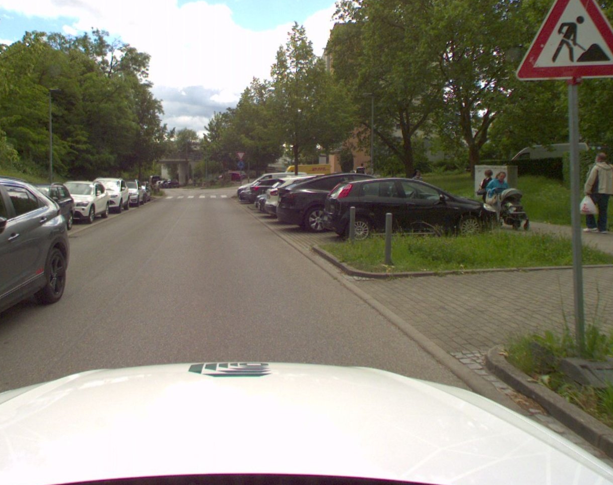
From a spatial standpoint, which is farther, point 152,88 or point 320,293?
point 152,88

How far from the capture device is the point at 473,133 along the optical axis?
41350 mm

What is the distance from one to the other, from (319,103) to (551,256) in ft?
57.2

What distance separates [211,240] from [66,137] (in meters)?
25.8

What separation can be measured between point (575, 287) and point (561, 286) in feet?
0.51

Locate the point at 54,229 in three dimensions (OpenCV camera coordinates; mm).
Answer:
(-3261, -140, 5877)

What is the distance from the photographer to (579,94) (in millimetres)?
18420

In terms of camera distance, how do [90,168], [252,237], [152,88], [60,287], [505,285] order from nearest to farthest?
[60,287] < [505,285] < [252,237] < [90,168] < [152,88]

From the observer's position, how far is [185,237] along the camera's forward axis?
43.4 feet

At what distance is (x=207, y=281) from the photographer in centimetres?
741

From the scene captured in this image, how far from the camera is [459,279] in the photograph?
7.44 m

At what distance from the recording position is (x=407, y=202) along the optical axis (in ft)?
38.3

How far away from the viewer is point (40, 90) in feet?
93.8

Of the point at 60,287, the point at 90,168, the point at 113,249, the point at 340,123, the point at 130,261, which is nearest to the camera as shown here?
the point at 60,287

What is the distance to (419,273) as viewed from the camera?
7.83m

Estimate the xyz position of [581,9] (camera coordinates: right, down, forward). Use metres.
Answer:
(1.90, -1.64, 3.66)

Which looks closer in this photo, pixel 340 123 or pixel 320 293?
pixel 320 293

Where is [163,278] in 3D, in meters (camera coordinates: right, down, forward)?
(-2.29, 0.57, 7.58)

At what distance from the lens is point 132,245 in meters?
11.5

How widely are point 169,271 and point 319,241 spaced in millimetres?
4443

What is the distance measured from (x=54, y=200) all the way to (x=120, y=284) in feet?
5.23

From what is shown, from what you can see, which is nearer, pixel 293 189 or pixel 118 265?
pixel 118 265

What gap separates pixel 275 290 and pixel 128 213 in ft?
60.5
